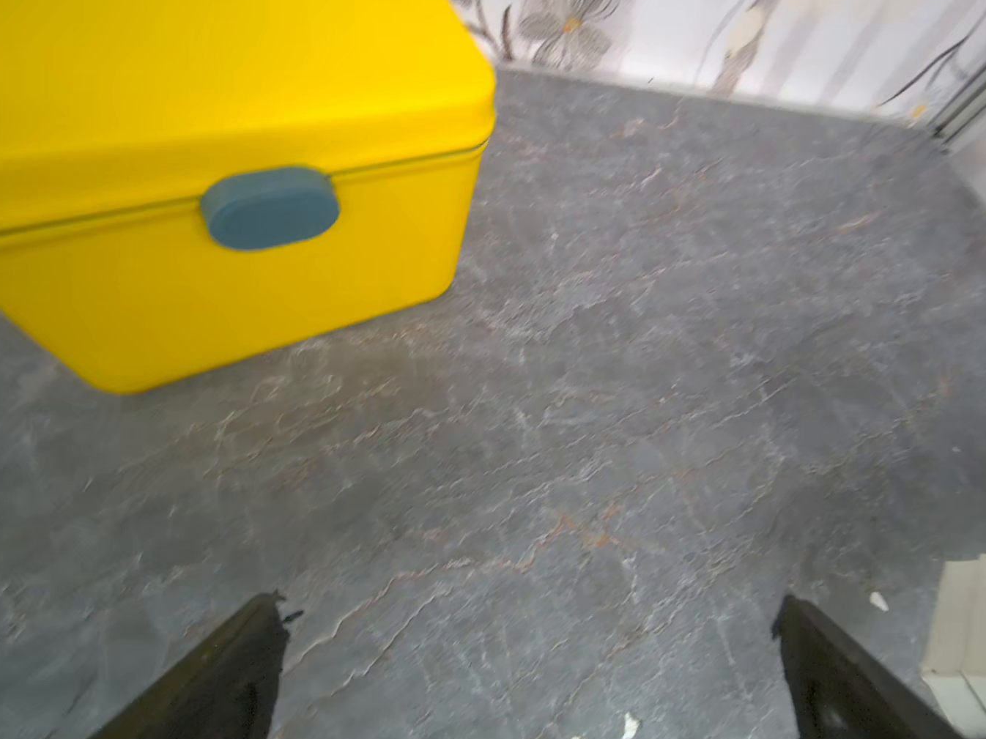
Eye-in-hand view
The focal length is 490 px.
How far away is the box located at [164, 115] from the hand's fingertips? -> 17.9 centimetres
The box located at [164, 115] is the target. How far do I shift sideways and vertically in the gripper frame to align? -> left 11.8 centimetres, up 7.7 centimetres
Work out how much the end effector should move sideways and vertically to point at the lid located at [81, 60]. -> left 14.5 centimetres, up 9.2 centimetres
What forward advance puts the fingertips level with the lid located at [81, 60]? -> 11.8 centimetres
